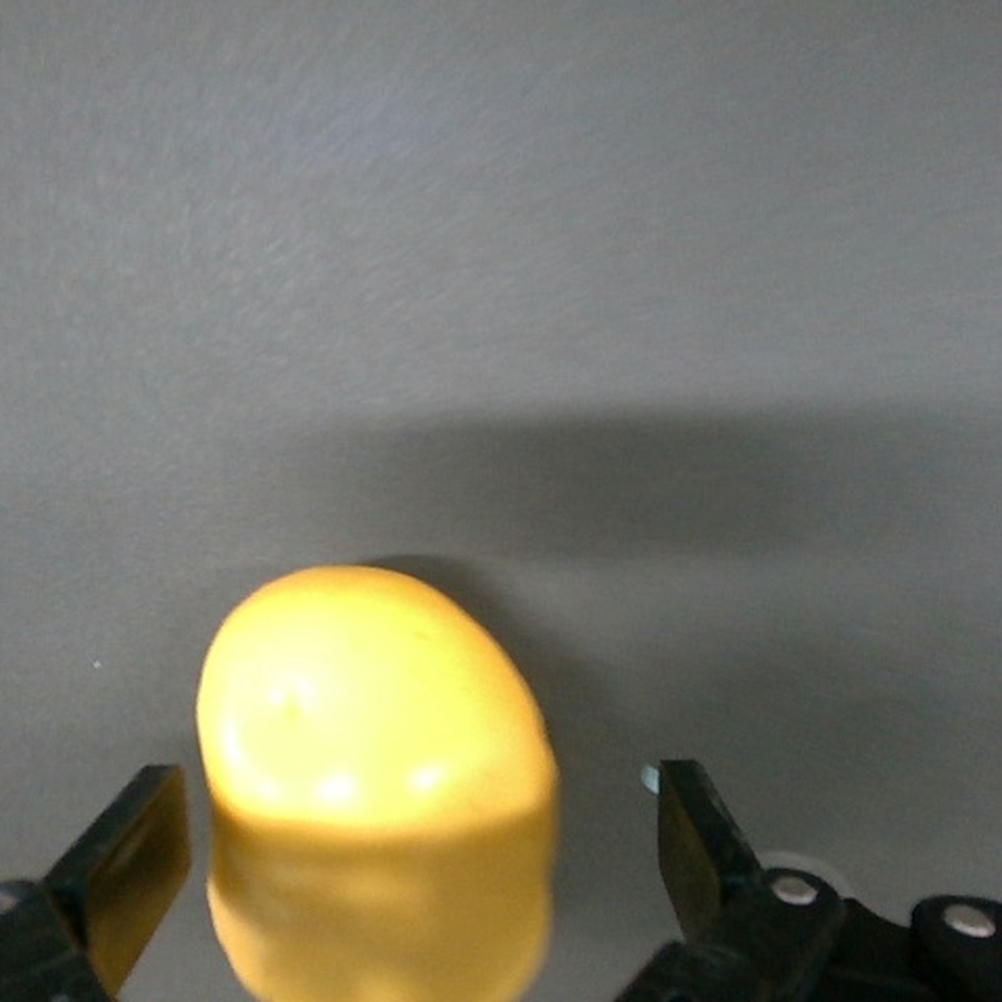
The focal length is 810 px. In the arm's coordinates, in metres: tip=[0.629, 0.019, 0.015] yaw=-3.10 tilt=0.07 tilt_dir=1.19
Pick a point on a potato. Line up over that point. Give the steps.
Potato: at (376, 775)
Spot straight below the gripper: (425, 815)
Gap right in the image ≈ -0.004 m
Gap up in the image ≈ 0.025 m
Image right, in the arm's axes = (cos(yaw), sin(yaw)) = (cos(-3.10), sin(-3.10)) = (-0.999, -0.042)
Image up, in the arm's axes = (-sin(yaw), cos(yaw)) = (0.042, -0.999)
Move = gap right × image right + gap up × image up = -0.004 × (-0.999, -0.042) + 0.025 × (0.042, -0.999) = (0.005, -0.025) m
New position = tip + move = (0.629, 0.019) + (0.005, -0.025) = (0.634, -0.006) m
Distance to move = √(0.005² + (-0.025)²) = 0.025 m
Already lined up (within 0.02 m)? 0.025 ≥ 0.02, so no
